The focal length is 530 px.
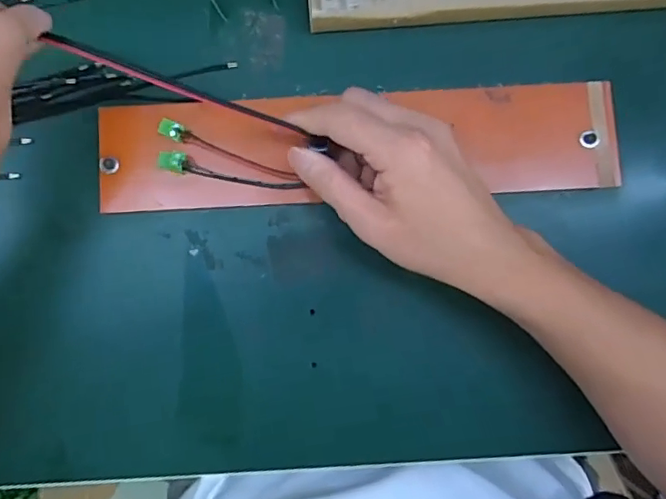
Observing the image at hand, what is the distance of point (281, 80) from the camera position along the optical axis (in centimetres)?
35.8

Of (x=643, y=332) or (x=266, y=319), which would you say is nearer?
(x=643, y=332)

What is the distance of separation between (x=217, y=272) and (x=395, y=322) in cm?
12.4

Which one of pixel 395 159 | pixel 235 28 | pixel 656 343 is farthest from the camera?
pixel 235 28

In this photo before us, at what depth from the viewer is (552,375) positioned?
0.353 meters

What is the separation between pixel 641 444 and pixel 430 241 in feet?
0.557

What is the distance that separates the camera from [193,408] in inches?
14.13

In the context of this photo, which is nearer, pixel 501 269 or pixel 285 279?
pixel 501 269

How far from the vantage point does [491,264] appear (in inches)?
11.76

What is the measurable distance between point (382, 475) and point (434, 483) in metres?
0.036

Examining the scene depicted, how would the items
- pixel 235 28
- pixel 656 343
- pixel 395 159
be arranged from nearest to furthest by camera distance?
pixel 395 159 → pixel 656 343 → pixel 235 28

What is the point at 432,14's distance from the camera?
0.348 metres

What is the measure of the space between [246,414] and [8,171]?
0.230 meters

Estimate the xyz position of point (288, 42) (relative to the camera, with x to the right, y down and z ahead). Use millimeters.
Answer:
(-32, -146, 357)

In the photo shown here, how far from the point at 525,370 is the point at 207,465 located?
8.28 inches

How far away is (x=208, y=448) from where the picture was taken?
36.0cm

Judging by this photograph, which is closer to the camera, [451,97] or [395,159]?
[395,159]

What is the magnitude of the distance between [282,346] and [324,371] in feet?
0.106

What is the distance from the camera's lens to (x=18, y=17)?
23.9 cm

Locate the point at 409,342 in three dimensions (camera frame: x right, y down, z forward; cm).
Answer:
(4.8, 5.9, 36.7)

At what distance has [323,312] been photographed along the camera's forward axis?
369 mm

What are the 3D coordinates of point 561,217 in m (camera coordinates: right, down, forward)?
(0.159, -0.025, 0.390)

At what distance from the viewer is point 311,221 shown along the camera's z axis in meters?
0.360
